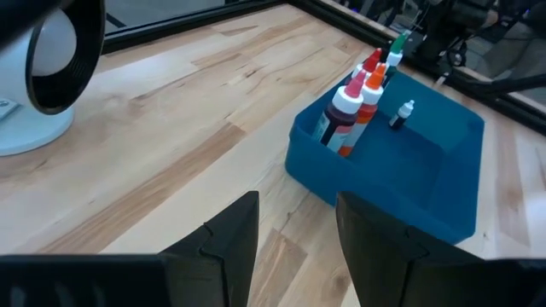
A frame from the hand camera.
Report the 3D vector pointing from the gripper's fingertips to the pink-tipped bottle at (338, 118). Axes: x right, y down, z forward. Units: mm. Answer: (52, -56, 161)
